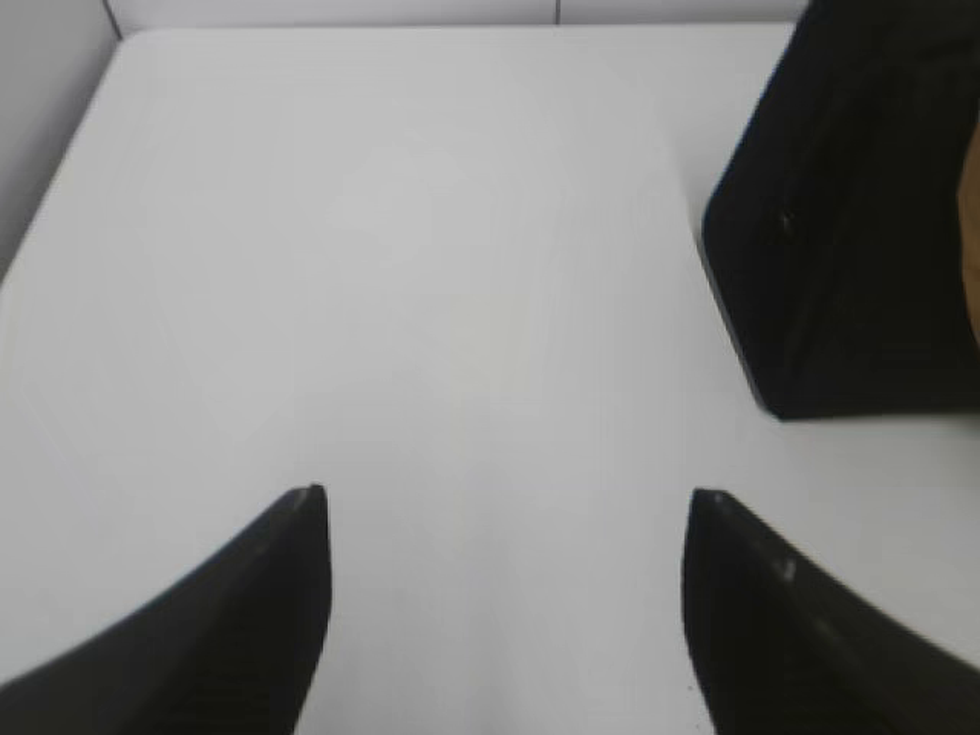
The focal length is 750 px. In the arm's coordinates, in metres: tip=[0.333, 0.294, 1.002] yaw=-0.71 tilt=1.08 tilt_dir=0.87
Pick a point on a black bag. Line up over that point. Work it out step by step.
Black bag: at (859, 198)
Spot straight below the gripper: below the picture
Gap right in the picture ≈ 0.150 m
Gap up in the picture ≈ 0.203 m
Picture right, in the arm's axes = (cos(yaw), sin(yaw)) = (cos(-0.71), sin(-0.71)) = (0.758, -0.652)
Picture up, in the arm's axes = (-sin(yaw), cos(yaw)) = (0.652, 0.758)
Move = gap right × picture right + gap up × picture up = 0.150 × (0.758, -0.652) + 0.203 × (0.652, 0.758) = (0.246, 0.056) m
Goal = tip + move = (0.333, 0.294) + (0.246, 0.056) = (0.579, 0.350) m
Distance to move = √(0.246² + 0.056²) = 0.252 m
Lined up already (within 0.02 m)? 0.252 ≥ 0.02, so no
